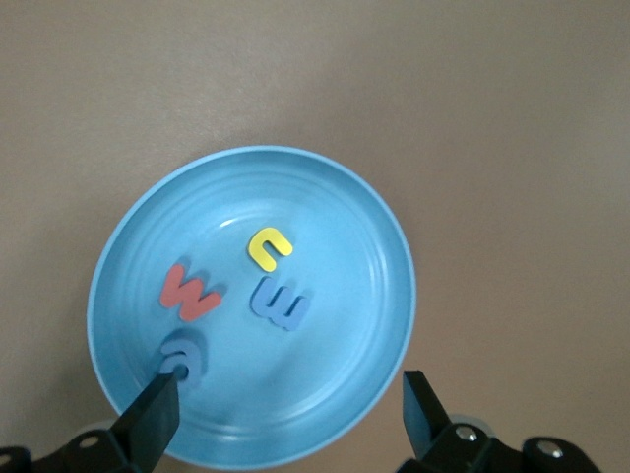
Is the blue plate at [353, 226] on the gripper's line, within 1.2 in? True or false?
False
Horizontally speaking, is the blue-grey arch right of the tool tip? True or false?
False
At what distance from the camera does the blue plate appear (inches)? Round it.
About 10 in
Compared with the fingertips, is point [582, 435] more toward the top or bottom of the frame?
Bottom
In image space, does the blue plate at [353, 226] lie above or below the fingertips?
Above
